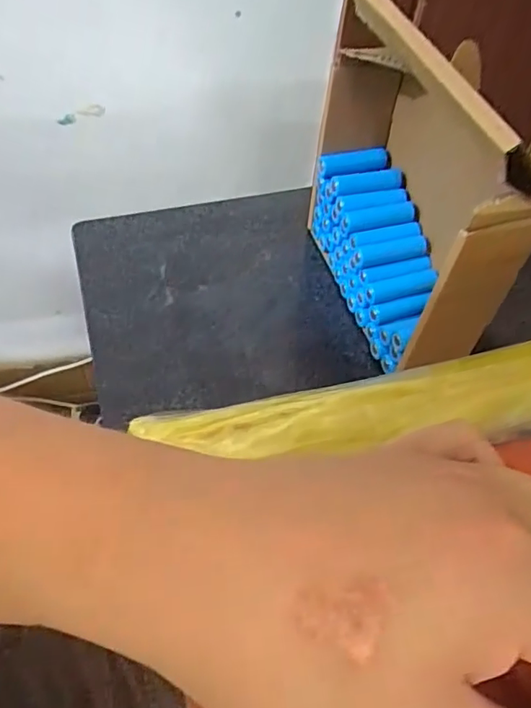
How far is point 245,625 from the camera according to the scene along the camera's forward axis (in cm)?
11.8

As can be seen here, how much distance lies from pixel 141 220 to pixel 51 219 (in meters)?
0.297

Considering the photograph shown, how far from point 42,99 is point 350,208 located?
39.3 cm

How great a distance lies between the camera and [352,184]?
14.91 inches

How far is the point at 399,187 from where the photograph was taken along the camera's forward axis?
38.5 cm

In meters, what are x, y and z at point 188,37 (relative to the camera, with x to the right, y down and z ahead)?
(-0.078, -0.323, 0.562)

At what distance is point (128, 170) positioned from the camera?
28.87 inches

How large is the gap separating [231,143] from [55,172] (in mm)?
231

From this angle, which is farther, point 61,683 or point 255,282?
point 255,282

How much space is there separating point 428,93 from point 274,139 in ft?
1.396

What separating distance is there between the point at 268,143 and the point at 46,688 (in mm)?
656

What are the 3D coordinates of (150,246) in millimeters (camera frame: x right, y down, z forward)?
(-88, -82, 422)

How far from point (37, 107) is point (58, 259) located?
0.693ft

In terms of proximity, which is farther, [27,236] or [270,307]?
[27,236]

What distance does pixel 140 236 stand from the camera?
0.432 m

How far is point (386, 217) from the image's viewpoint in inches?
14.87

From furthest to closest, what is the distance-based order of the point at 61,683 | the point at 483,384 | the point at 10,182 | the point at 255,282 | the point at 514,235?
the point at 10,182 → the point at 255,282 → the point at 61,683 → the point at 514,235 → the point at 483,384

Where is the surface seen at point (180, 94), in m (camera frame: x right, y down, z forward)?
(-0.099, -0.305, 0.648)

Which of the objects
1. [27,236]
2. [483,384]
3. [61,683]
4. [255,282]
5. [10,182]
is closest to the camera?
[483,384]

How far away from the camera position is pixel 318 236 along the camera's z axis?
43.1 centimetres

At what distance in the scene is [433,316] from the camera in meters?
0.303

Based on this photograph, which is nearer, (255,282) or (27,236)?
(255,282)

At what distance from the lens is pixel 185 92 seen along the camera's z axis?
0.642m
